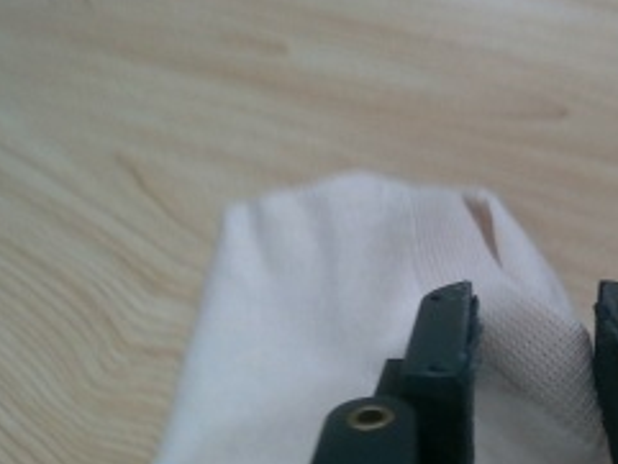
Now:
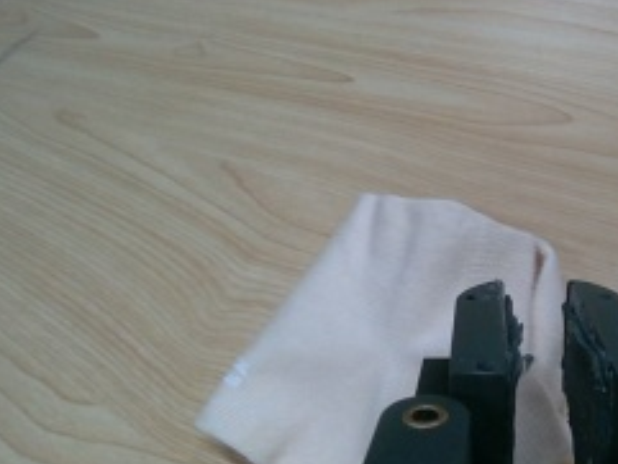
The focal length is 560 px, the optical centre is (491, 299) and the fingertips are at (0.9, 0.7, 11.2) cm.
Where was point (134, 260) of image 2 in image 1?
out of view
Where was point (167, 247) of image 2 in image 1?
[42, 270]
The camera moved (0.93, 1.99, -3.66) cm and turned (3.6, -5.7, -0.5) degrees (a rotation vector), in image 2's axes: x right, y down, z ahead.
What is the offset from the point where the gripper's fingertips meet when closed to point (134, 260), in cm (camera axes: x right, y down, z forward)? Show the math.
In image 1: out of view, so can't triangulate
Depth by eye ≈ 20.1 cm
Right of the camera = (x − centre x) × depth / focal length = (134 − 491) × 20.1 / 560 = -12.8 cm
Down from the camera = (y − centre y) × depth / focal length = (260 − 299) × 20.1 / 560 = -1.4 cm
Offset = (right, down, depth) − fingertips = (-12.8, -1.4, 20.1) − (0.9, 0.7, 11.2) = (-13.7, -2.1, 8.9) cm
Between the fingers? no
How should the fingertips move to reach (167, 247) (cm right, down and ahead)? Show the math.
In image 1: (42, 270)
Lens distortion: small
Corrected for the turn = (42, 270) rotated by (-3.6, 5.7, 0.5) degrees = (128, 303)
Disparity in y = 303 − 247 = 56 px
Pixels from centre = 303 − 299 = 4 px
Depth = (focal length × move down − pixels from centre × move ahead) / disparity = (560 × 1.99 − 4 × (-3.66)) / 56 = (1114.4 − (-14.64)) / 56 = 1129.04 / 56 = 20.2 cm
Right of the camera = (x − centre x) × depth / focal length = (167 − 491) × 20.2 / 560 = -11.7 cm
Down from the camera = (y − centre y) × depth / focal length = (247 − 299) × 20.2 / 560 = -1.9 cm
Offset = (right, down, depth) − fingertips = (-11.7, -1.9, 20.2) − (0.9, 0.7, 11.2) = (-12.6, -2.6, 9.0) cm
Between the fingers? no
